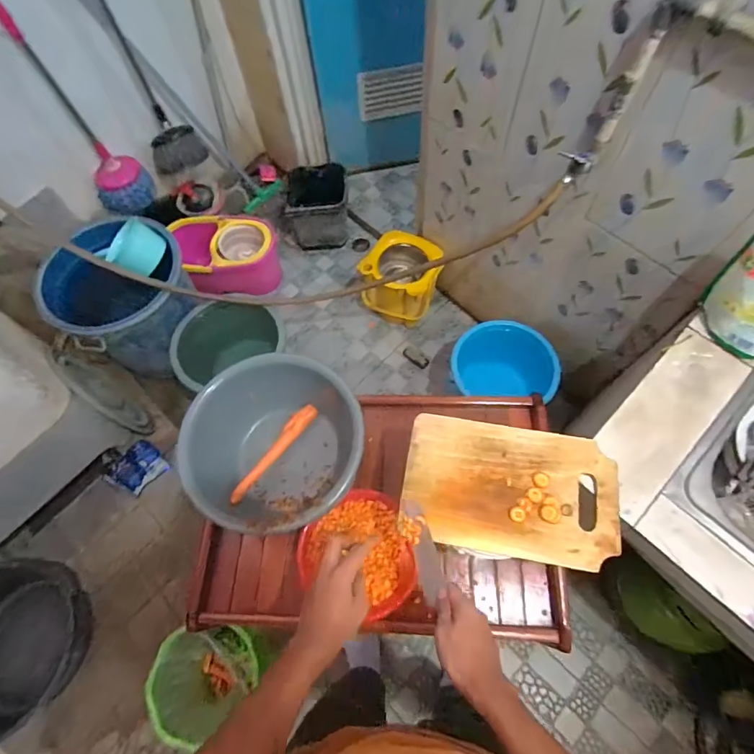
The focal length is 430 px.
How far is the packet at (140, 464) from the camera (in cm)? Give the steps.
Edge pixels: (111, 484), (155, 446)
True size ≈ 18.9 cm
Apparent size = √((155 - 111)² + (484 - 446)²) = 58 px
Depth = focal length · true size / apparent size = 430 · 18.9 / 58 = 140.1 cm
